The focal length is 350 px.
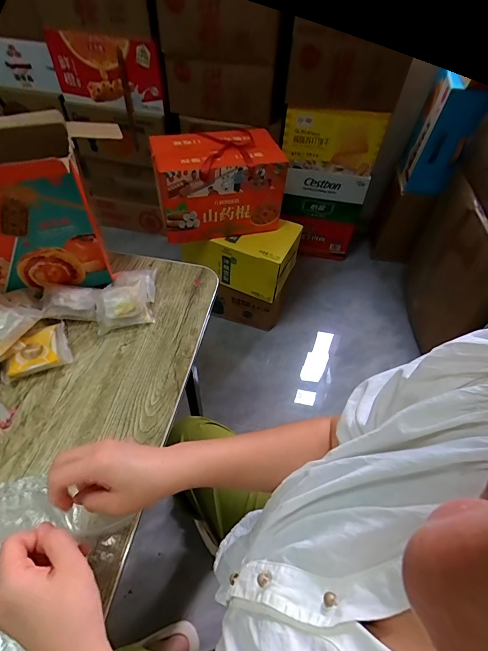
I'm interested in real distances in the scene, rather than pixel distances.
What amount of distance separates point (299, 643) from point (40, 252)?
0.607 m

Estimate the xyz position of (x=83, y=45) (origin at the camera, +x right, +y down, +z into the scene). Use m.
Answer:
(-0.649, -1.132, 1.403)

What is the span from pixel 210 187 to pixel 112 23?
2.747 feet

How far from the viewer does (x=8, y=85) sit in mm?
1577

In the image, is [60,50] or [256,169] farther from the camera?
[60,50]

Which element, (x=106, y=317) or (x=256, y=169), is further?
(x=256, y=169)

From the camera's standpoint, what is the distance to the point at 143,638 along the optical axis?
2.910ft

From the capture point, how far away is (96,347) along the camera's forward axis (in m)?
0.573

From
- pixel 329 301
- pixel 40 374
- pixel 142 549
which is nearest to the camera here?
pixel 40 374

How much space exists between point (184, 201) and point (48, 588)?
1.049 meters

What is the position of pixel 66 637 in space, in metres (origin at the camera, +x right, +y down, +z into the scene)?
(-0.136, 0.240, 0.267)

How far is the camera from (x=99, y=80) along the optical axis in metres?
1.492

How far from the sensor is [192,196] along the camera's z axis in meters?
1.119

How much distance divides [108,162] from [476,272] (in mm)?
1694

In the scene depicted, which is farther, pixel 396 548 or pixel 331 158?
pixel 331 158

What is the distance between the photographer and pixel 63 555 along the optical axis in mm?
301

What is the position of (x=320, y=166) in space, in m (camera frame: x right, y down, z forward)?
(0.332, -0.686, 1.497)

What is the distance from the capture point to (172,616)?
94.1cm

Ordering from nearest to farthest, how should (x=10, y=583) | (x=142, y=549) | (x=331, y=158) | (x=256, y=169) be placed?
(x=10, y=583), (x=142, y=549), (x=256, y=169), (x=331, y=158)

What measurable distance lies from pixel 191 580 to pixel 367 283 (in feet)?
4.300

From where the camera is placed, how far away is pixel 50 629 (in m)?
0.267

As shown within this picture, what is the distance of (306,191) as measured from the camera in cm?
159.3

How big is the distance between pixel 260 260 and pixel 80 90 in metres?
1.179
